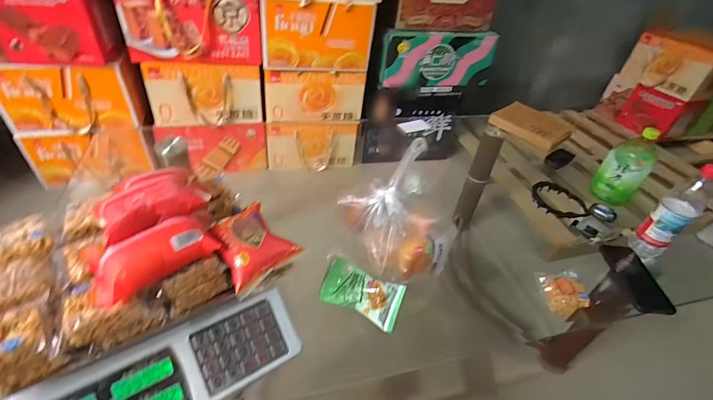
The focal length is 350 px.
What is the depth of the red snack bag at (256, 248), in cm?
46.6
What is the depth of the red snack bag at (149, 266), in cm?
42.1
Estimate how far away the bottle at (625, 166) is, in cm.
88.5
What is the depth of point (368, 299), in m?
0.576
